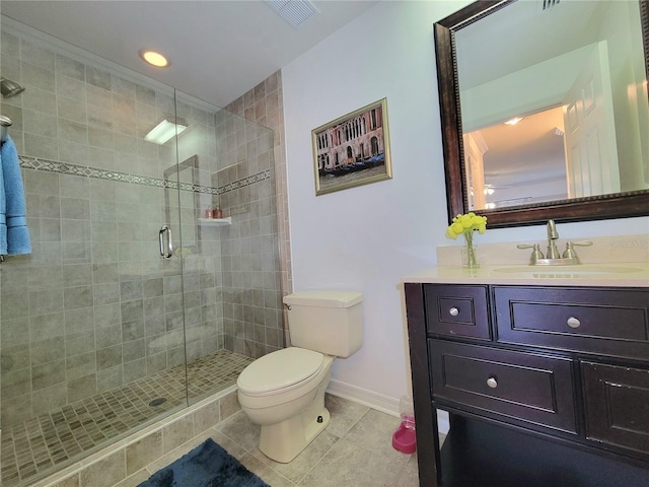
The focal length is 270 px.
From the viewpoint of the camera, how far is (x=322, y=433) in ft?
4.68

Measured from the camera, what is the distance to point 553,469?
1012 millimetres

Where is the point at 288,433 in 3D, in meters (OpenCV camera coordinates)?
(-0.17, 0.92, 1.29)

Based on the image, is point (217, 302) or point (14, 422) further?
point (217, 302)

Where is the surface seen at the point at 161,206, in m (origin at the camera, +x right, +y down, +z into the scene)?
(-1.36, -0.31, 2.22)

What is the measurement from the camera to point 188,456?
1328 millimetres

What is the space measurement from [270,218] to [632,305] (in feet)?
6.48

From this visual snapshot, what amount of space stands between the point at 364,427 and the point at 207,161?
7.91 ft

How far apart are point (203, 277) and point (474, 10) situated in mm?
2561

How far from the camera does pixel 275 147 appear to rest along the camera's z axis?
2117 millimetres

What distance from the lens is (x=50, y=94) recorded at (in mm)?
1742

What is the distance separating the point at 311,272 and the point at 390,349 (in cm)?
73

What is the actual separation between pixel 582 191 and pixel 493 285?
2.11 ft

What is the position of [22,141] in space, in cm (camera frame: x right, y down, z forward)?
(-184, -62, 162)

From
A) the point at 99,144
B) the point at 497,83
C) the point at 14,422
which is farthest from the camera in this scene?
the point at 99,144

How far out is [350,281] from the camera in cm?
171

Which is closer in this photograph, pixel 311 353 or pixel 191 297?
pixel 311 353

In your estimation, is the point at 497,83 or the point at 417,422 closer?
the point at 417,422

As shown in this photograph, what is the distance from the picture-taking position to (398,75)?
4.90ft

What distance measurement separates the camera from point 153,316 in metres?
2.14

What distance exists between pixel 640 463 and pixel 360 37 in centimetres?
214

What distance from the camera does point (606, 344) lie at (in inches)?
27.1

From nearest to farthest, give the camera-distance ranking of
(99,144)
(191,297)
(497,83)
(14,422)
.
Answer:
(497,83) < (14,422) < (99,144) < (191,297)
